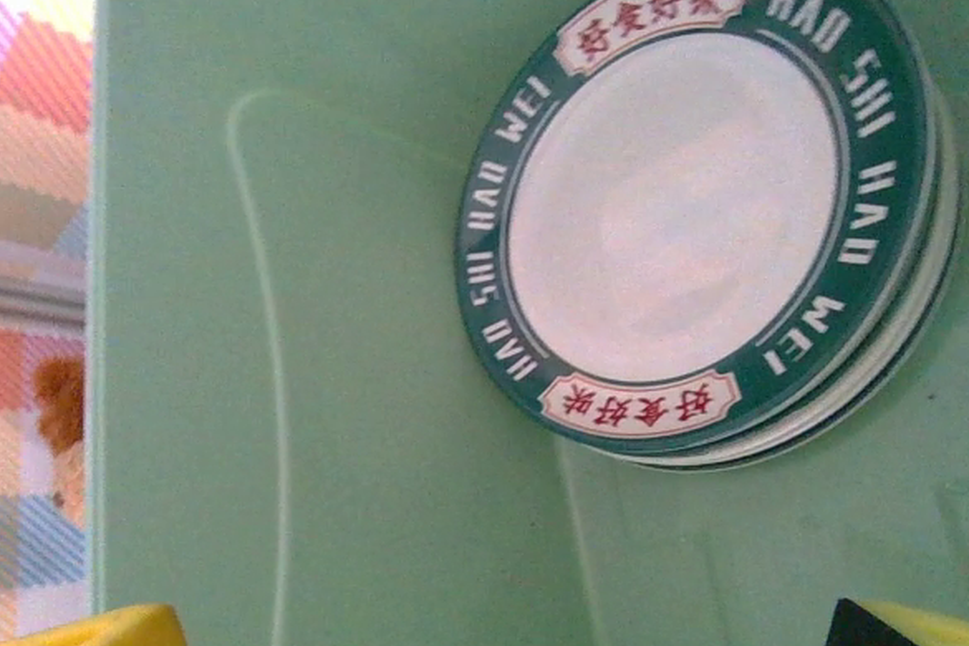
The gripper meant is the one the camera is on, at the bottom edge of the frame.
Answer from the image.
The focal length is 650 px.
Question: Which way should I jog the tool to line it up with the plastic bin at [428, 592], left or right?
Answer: left

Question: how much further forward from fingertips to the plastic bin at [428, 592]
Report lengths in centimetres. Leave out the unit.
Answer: 11.0

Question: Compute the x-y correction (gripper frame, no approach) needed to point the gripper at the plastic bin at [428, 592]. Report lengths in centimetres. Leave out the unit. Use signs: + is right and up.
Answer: [-2.6, -9.5]

